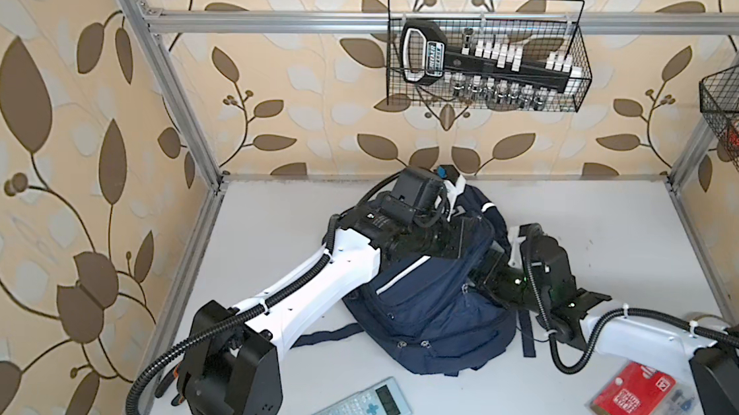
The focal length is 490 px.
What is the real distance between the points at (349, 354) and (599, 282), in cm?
54.6
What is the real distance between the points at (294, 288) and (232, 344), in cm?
9.1
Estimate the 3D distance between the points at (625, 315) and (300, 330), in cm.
39.4
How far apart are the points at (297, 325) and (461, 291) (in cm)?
38.3
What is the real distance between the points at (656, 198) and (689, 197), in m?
0.11
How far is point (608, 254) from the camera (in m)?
1.09
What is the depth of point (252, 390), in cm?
45.4
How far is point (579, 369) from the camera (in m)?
0.61
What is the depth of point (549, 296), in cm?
70.2
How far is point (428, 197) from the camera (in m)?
0.66
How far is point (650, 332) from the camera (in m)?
0.57
